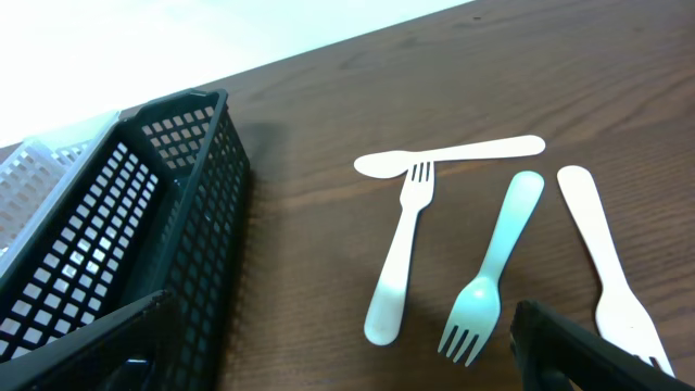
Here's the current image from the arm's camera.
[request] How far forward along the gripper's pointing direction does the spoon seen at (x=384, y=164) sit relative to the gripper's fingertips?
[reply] About 24.2cm
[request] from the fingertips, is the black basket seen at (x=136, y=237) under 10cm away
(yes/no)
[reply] No
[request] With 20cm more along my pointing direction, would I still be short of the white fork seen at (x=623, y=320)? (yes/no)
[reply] No
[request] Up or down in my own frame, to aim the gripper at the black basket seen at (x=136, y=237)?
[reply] Down
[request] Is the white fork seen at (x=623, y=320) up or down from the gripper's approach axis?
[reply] Down
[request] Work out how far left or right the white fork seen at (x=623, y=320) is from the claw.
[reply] 15.3cm to the right
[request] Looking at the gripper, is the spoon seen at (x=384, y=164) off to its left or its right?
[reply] Right
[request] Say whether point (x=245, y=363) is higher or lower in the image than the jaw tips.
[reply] Lower
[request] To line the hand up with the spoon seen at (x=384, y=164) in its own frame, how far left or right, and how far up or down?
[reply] 3.6cm to the right, then 4.1cm down
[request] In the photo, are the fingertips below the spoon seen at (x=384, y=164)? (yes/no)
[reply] Yes
